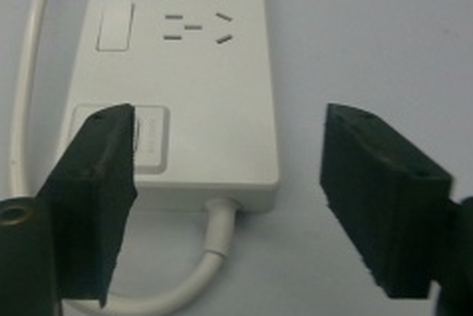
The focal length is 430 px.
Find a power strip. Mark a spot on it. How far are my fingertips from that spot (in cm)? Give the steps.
Where the fingertips would meet: pixel (223, 144), depth ≈ 11.2 cm
Power strip: pixel (173, 42), depth ≈ 19.2 cm
Forward = object depth - fingertip depth = 19.2 - 11.2 = 8.0 cm
Right of the fingertips ≈ -1.6 cm
Down from the fingertips ≈ -3.9 cm
Straight-line distance = √(forward² + right² + down²) = √(8.0² + (-1.6)² + (-3.9)²) = 9.0 cm
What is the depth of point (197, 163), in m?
0.162
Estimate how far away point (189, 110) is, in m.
0.174
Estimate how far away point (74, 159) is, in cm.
7.8
